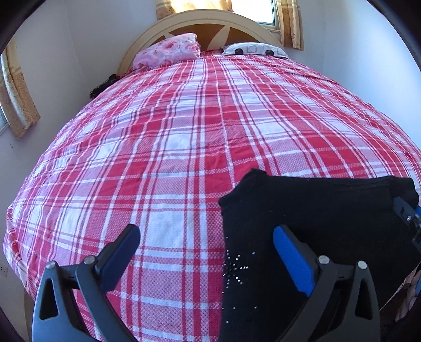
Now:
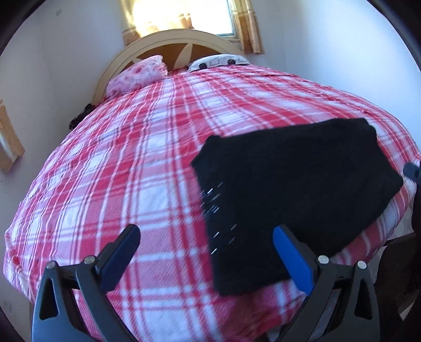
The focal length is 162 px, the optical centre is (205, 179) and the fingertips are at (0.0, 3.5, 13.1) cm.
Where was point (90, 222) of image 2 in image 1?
[91, 236]
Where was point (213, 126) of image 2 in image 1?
[249, 136]
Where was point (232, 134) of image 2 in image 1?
[274, 157]
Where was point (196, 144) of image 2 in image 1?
[227, 157]
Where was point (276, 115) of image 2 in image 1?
[325, 141]
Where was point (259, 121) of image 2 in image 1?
[305, 145]
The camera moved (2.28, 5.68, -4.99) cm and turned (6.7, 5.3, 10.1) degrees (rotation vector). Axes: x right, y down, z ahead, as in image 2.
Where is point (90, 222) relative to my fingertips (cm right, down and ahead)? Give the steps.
Same point in image 1: (91, 236)
Lens distortion: too large to triangulate
Depth ~ 19.1 cm
Right of the camera ~ -17.3 cm
Down from the camera ~ 6.4 cm
Offset = (right, down, depth) - fingertips = (-17.3, 6.4, 19.1) - (0.0, 3.5, 13.1) = (-17.3, 2.9, 6.0) cm
Between the fingers? no
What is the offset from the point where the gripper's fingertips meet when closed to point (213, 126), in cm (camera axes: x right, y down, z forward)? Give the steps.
Same point in image 1: (249, 136)
Lens distortion: small
Without the rotation = (249, 136) rotated by (-6.7, -5.3, -10.1) degrees = (226, 151)
Parallax in y = 151 - 126 = 25 px
Pixels from centre = 151 - 179 = -28 px
Depth = (focal length * move down - pixels from centre * move ahead) / parallax = (162 * 5.68 - (-28) * (-4.99)) / 25 = (920.16 - 139.72) / 25 = 780.44 / 25 = 31.2 cm
Right of the camera ~ 1.5 cm
Down from the camera ~ -10.8 cm
Offset = (right, down, depth) - fingertips = (1.5, -10.8, 31.2) - (0.0, 3.5, 13.1) = (1.5, -14.3, 18.1) cm
Between the fingers? no
